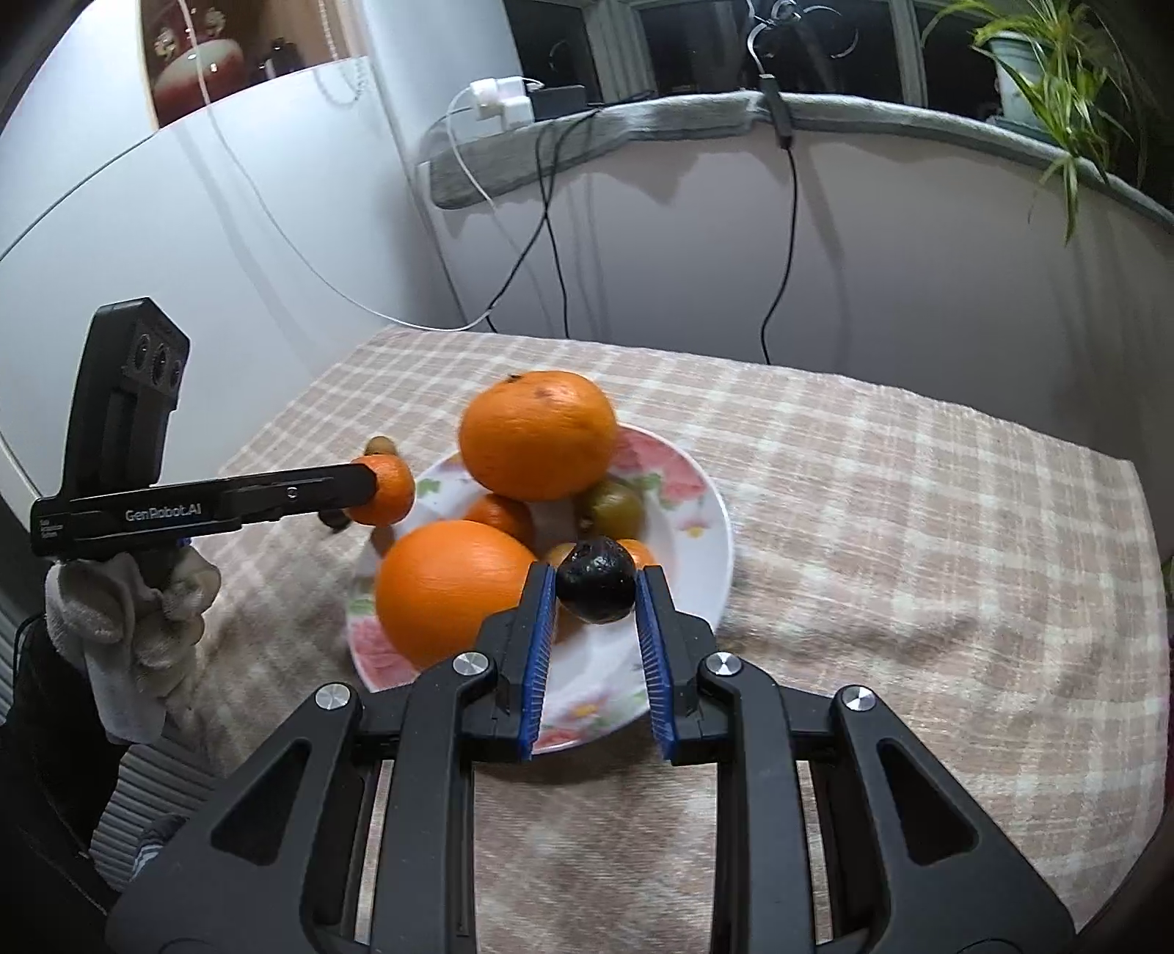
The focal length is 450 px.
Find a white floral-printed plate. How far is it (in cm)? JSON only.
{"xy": [596, 677], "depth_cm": 16.1}
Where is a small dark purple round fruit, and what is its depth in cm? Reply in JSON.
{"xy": [596, 574], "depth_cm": 12.2}
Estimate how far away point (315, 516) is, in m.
0.29
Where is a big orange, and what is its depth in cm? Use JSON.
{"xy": [450, 574], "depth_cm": 14.8}
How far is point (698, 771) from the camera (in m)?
0.14
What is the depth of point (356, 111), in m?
0.40
